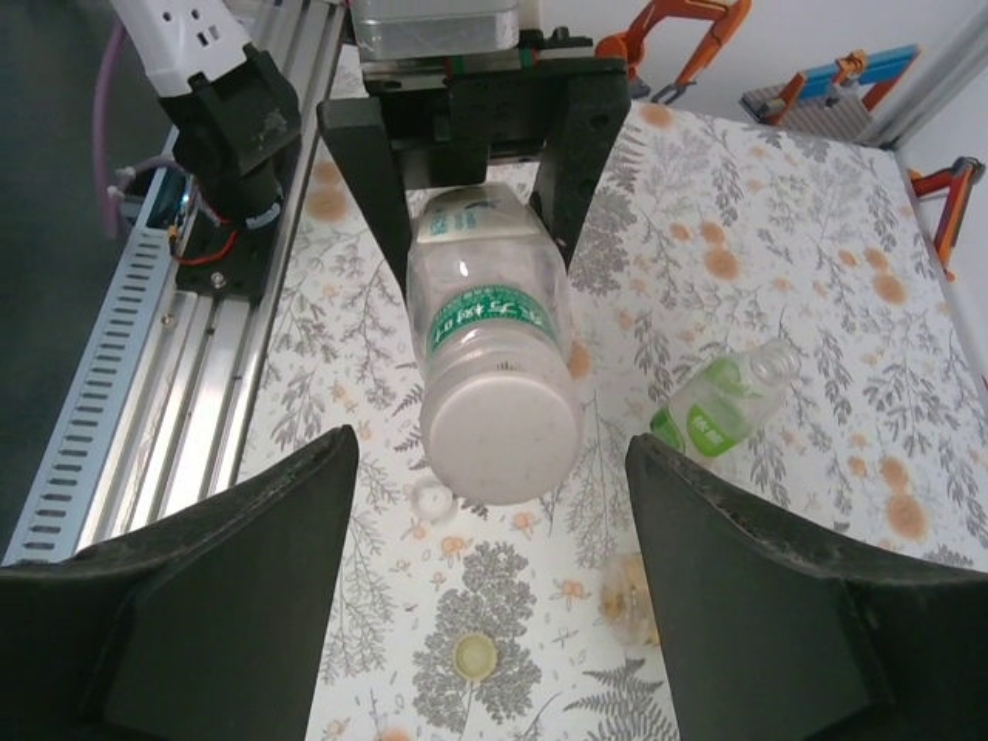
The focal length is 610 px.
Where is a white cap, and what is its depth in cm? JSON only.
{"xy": [502, 417], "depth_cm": 14.5}
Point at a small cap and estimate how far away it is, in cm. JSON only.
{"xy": [474, 655], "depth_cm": 42.7}
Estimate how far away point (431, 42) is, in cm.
15.3
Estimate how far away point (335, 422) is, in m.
0.484
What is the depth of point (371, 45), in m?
0.151
